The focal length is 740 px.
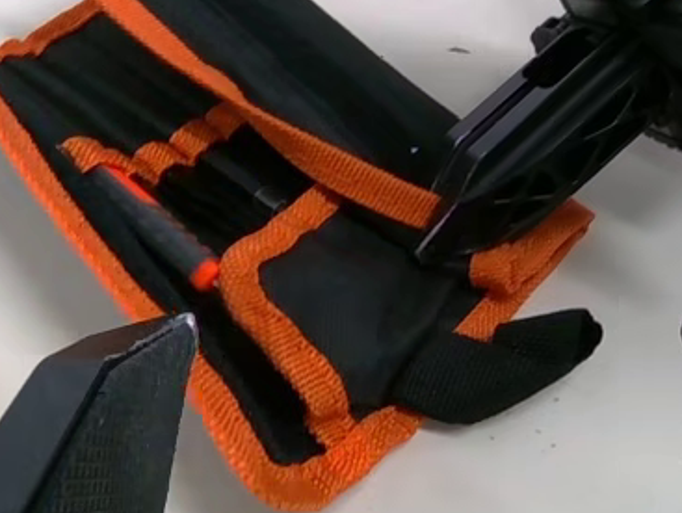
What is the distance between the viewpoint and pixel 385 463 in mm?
157

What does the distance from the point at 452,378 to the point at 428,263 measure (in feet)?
0.109

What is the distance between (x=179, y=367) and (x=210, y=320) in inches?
2.96

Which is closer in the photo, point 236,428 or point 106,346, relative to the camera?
point 106,346

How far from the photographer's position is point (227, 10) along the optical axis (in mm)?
219

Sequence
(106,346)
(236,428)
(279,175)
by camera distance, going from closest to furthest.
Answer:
1. (106,346)
2. (236,428)
3. (279,175)

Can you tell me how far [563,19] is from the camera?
19.1 centimetres

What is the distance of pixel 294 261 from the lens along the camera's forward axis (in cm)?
18.3

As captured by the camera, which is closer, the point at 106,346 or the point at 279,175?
the point at 106,346

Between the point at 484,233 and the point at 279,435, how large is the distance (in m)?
0.074

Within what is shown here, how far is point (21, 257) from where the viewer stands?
0.177 metres

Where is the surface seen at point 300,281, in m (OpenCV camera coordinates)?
(-0.010, 0.006, 0.180)

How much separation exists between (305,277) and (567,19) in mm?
97

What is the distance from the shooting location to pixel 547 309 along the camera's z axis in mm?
184

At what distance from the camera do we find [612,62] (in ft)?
0.579

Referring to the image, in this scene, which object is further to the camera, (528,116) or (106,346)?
(528,116)

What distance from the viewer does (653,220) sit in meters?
0.203

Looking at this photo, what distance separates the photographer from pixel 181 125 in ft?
0.670

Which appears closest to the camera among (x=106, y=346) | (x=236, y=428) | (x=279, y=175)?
(x=106, y=346)

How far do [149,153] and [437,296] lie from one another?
0.085m

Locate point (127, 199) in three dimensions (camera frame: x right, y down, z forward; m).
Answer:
(-0.052, -0.014, 0.182)

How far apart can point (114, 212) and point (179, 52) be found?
5.3 centimetres

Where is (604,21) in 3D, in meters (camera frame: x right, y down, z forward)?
(0.065, -0.058, 0.178)
